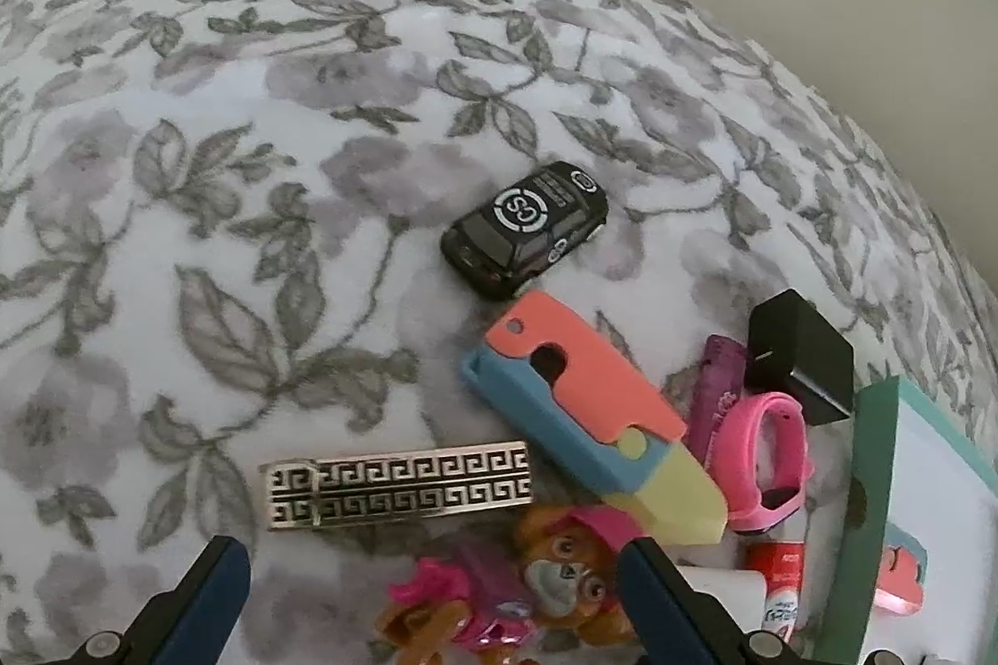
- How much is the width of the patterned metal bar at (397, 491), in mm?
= 19
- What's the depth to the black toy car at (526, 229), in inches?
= 6.0
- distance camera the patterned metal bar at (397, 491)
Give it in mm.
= 141
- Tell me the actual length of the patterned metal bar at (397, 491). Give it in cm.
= 8.0
